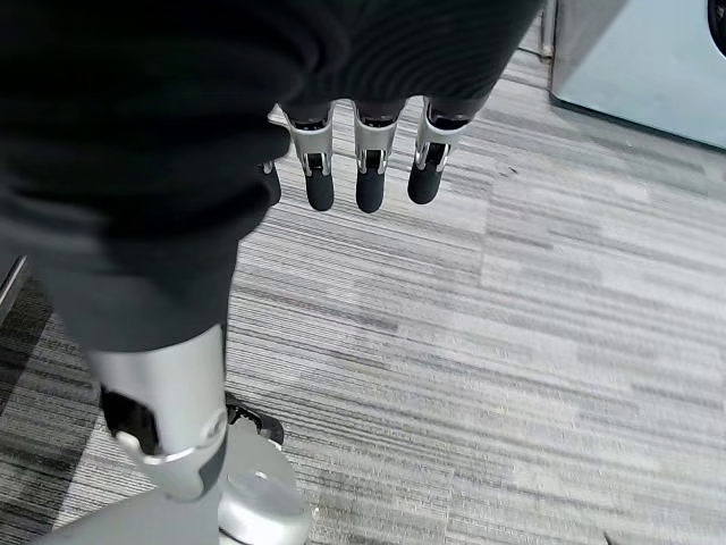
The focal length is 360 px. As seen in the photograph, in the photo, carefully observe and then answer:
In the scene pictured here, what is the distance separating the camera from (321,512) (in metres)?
0.50

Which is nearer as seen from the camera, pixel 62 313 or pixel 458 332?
pixel 62 313

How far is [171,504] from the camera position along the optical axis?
0.18 metres

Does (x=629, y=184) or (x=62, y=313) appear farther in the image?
(x=629, y=184)

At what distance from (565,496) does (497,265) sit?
0.37 m

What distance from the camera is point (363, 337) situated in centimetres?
57.7

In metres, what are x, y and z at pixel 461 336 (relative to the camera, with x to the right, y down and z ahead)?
(0.190, 0.076, 0.589)

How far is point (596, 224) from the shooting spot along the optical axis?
67.7 cm

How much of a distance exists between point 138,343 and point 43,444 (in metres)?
0.63

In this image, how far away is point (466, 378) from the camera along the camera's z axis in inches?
22.36

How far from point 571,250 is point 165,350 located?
2.428 feet

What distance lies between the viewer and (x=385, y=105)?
0.13m

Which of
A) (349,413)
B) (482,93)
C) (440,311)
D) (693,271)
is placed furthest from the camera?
(693,271)

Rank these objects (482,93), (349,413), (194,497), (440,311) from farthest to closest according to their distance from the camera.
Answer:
(440,311) → (349,413) → (194,497) → (482,93)

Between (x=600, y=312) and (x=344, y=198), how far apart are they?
490 mm

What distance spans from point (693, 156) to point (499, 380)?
2.206 feet

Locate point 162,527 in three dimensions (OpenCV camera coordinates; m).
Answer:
(-0.087, 0.113, 0.171)

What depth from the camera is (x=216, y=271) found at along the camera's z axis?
0.242 feet

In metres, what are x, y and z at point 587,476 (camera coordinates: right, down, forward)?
(0.361, 0.278, 0.536)

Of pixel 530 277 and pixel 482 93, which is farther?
pixel 530 277

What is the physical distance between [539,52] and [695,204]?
0.46 metres

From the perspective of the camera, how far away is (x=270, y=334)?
1.876ft

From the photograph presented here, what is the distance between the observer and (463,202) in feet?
2.20
